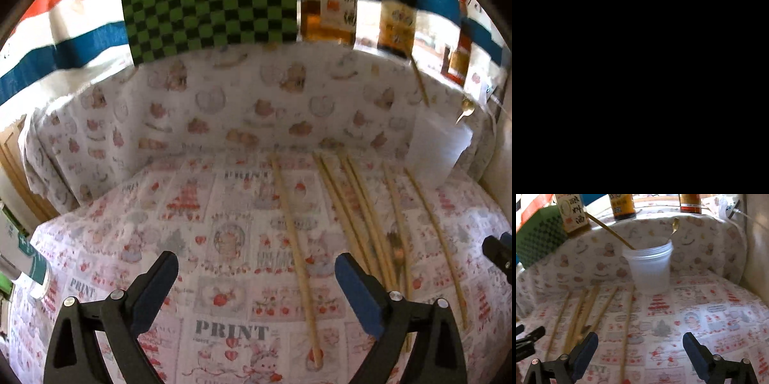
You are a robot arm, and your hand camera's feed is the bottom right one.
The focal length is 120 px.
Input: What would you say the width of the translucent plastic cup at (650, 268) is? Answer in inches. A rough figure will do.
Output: 3
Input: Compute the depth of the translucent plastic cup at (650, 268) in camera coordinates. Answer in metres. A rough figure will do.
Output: 0.20
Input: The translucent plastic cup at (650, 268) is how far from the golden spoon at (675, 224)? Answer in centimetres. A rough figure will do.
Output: 10
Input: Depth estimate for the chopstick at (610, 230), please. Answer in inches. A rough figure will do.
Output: 8
